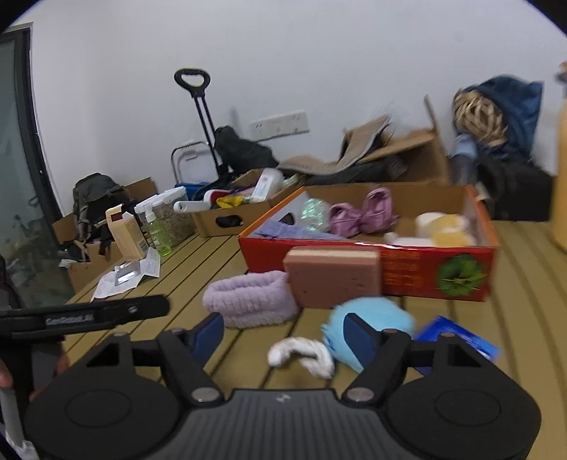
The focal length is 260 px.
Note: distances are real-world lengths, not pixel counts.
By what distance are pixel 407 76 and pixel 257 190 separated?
0.732 meters

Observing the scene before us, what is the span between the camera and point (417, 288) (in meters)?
0.262

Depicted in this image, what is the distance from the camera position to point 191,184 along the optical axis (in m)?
1.162

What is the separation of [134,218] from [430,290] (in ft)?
1.999

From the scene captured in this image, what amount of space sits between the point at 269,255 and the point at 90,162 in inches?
69.82

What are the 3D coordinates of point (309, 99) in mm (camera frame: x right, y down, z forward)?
(98, -600, 883)

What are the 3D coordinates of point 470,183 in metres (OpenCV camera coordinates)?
(0.410, -0.161, 0.461)

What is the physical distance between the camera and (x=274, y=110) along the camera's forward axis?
95.0 centimetres

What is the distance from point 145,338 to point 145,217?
35.4cm

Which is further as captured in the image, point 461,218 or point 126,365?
point 461,218

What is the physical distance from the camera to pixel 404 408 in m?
0.047

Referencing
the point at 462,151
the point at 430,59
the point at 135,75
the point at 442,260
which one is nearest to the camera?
the point at 442,260

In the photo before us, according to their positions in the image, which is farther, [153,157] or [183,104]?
[153,157]

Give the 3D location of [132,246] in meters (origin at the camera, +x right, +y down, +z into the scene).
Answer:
(-0.365, -0.022, 0.561)

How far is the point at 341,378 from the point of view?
21.0 cm

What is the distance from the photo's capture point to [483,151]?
49.8cm

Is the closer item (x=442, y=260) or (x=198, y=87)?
(x=442, y=260)

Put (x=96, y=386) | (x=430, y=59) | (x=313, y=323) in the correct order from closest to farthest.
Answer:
(x=96, y=386), (x=313, y=323), (x=430, y=59)

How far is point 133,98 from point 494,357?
1683 millimetres

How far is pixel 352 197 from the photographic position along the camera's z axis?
0.472 metres

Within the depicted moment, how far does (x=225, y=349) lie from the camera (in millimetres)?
272

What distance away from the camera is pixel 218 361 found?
258 millimetres

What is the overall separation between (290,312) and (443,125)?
0.901 metres
